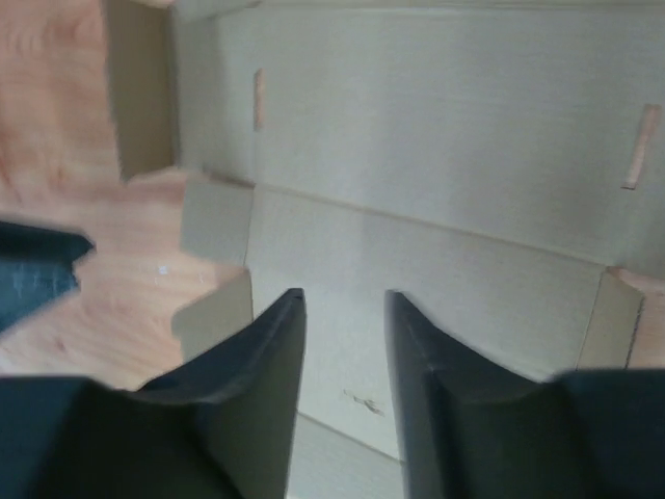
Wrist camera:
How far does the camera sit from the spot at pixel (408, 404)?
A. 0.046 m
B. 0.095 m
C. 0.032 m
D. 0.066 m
B.
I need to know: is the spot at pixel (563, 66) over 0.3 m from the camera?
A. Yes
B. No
B.
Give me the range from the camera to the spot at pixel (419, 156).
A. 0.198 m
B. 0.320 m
A.
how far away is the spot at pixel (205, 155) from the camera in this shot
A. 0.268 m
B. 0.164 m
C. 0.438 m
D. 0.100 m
A.
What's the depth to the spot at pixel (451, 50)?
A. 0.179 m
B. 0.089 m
A.
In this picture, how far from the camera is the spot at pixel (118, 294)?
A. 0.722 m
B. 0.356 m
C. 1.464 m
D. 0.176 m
B.
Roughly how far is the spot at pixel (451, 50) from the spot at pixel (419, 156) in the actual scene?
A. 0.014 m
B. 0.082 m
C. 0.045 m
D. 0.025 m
C.
